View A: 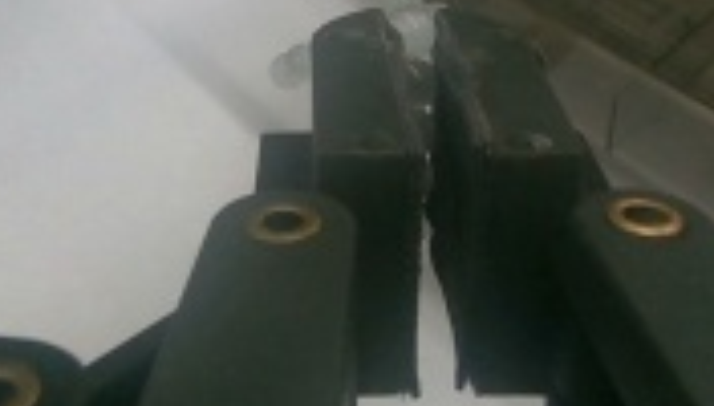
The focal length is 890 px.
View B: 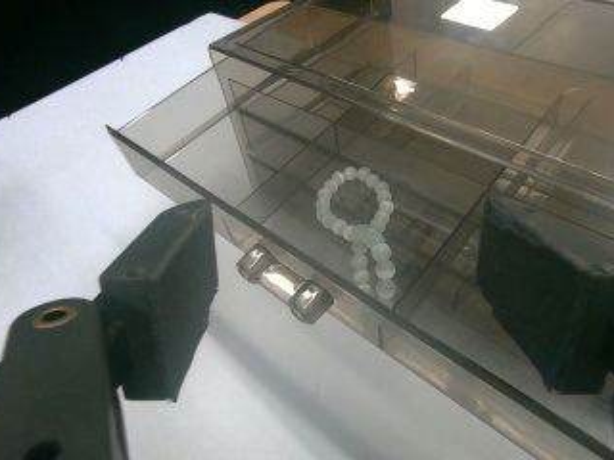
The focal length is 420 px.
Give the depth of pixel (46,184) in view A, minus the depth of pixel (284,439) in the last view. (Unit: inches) 4.3in
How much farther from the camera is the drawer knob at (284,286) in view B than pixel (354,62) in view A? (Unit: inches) 1.7in
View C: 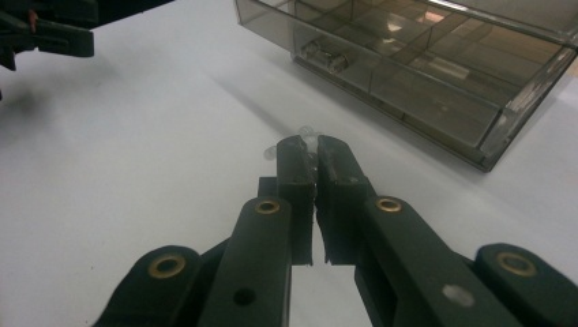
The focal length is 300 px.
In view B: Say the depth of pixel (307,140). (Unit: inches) 8.3in
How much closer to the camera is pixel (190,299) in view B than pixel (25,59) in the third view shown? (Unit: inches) 12.0in
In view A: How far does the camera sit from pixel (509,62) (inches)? 3.8in
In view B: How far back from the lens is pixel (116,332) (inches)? 2.8in
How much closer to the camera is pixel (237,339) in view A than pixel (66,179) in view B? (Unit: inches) 10.6in
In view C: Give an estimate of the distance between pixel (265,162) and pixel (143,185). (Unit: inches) 4.0in
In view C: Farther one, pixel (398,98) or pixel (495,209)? Pixel (495,209)
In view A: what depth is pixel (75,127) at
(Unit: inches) 12.2in
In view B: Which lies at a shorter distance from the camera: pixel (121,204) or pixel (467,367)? Pixel (467,367)
